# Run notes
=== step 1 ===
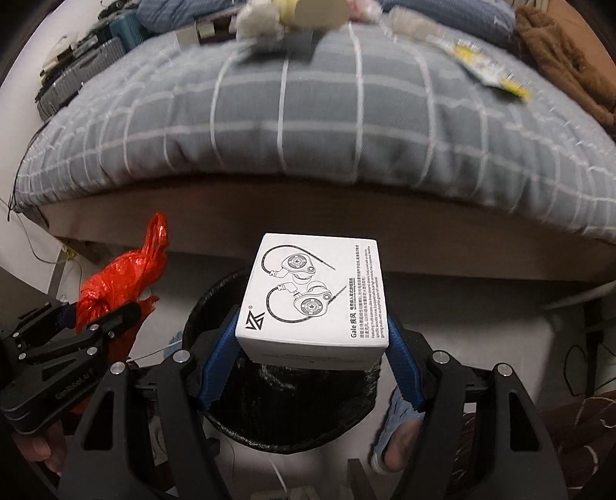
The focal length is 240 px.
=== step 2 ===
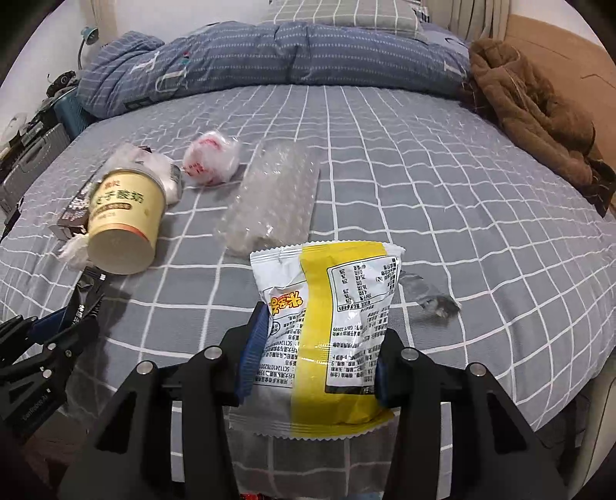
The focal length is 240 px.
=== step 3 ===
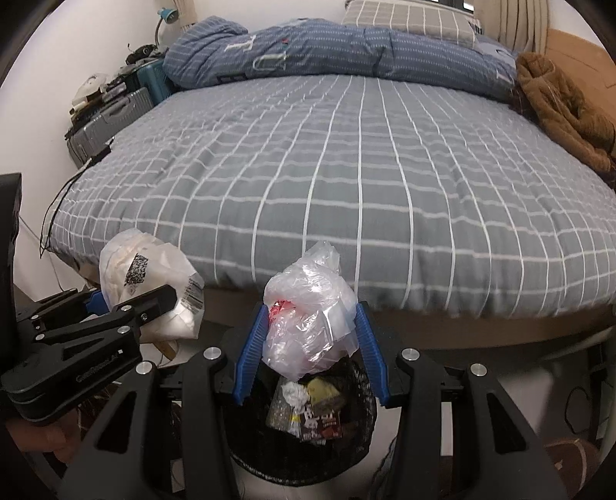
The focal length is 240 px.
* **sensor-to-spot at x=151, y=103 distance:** 31.7 inches.
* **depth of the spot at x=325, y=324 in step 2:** 4.1 inches.
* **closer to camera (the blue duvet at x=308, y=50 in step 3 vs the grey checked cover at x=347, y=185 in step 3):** The grey checked cover.
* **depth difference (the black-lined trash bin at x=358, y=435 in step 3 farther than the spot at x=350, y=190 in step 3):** 2.7 inches.
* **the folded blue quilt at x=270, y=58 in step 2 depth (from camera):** 20.2 inches.
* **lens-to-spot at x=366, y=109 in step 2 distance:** 17.2 inches.
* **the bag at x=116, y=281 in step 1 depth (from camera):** 5.1 inches.
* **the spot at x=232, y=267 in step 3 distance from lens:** 9.0 inches.
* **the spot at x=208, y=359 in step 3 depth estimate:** 2.7 inches.
